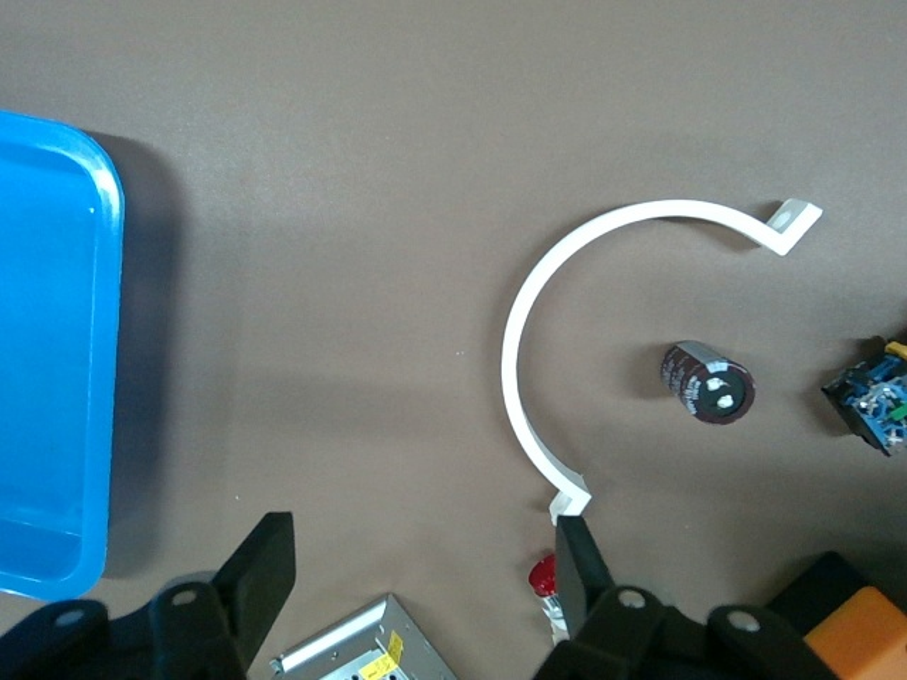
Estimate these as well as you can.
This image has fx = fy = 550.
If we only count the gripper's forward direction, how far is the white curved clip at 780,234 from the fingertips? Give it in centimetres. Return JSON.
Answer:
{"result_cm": 9.2}
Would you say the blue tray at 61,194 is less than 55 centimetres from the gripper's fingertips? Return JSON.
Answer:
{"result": true}
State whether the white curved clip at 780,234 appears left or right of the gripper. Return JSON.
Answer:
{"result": "right"}
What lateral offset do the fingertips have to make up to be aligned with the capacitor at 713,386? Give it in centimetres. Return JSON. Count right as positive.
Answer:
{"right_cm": 12.3}
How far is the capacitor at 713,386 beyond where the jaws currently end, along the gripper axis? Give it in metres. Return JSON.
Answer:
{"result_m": 0.082}
